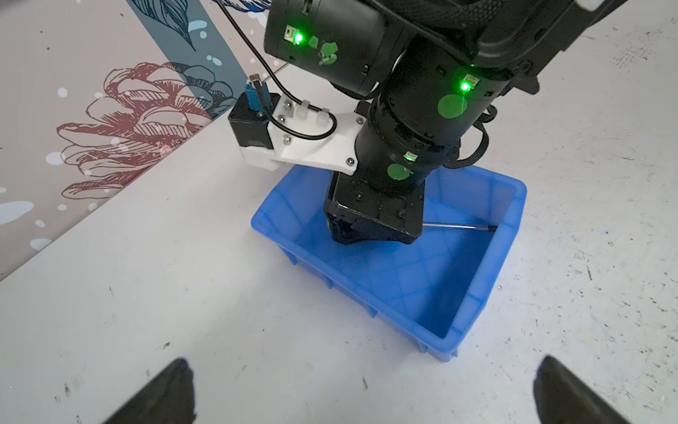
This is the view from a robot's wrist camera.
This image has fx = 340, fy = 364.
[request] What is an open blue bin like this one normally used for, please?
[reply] Holding or sorting small items
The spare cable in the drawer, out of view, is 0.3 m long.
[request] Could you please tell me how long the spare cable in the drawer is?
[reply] 0.3 m
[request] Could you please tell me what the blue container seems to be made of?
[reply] It seems to be made of plastic.
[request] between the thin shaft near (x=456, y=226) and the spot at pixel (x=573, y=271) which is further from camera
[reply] The thin shaft near (x=456, y=226).
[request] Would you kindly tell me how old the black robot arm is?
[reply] I'm sorry, but I can't tell the robot arm's age from the photo.
